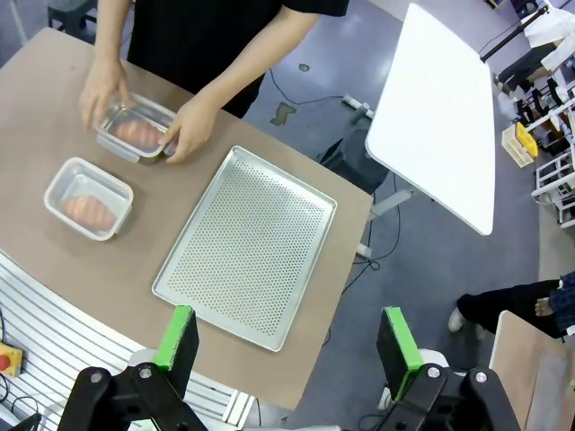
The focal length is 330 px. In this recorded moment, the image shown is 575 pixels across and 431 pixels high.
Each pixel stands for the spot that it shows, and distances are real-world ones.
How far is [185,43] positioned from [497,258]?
2646 millimetres

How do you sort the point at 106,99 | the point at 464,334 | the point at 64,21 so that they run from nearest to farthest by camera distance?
the point at 106,99
the point at 64,21
the point at 464,334

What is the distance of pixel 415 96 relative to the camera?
1115mm

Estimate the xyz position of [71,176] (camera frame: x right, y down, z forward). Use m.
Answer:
(-0.490, -0.101, 0.618)

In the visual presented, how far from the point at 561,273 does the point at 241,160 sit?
372.3cm

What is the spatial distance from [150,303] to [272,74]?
1.846m

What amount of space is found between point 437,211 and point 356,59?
136.2 centimetres

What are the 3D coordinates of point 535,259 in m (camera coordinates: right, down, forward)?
(2.402, 0.368, 2.519)

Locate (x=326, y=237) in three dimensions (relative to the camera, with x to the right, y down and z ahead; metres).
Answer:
(0.095, 0.040, 0.807)

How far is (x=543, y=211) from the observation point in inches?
110.92

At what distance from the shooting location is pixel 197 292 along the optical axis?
668 mm

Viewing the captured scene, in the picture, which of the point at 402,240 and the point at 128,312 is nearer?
the point at 128,312

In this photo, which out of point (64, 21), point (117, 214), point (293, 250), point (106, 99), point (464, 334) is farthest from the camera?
point (464, 334)

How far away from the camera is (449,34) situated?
1.428 meters

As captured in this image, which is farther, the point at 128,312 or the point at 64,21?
the point at 64,21

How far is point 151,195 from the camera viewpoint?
2.273ft

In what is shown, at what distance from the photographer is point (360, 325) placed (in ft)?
5.721

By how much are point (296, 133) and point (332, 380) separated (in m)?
1.457

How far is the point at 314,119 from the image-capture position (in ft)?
6.695

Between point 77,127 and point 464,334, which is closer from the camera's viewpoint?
point 77,127

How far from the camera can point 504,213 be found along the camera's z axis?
248.5 centimetres

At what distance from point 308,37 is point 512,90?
2.733m

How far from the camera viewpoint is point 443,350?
73.93 inches
